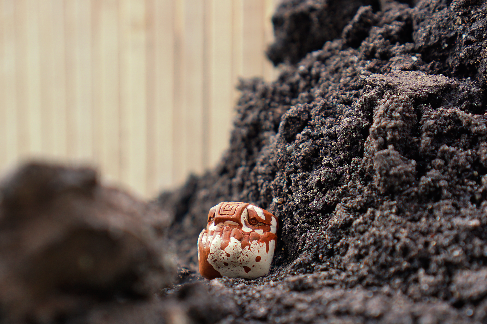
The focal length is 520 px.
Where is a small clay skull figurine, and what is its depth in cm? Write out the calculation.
Location: (237, 241)
Edge pixels: (200, 273), (270, 213)
Size in pixels = √((270 - 200)² + (273 - 213)²) = 92 px
True size ≈ 4.4 cm
Depth = focal length × true size / size in pixels = 520 × 4.4 / 92 = 24.9 cm
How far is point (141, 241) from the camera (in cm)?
16.0
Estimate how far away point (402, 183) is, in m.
0.214
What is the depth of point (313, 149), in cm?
25.5
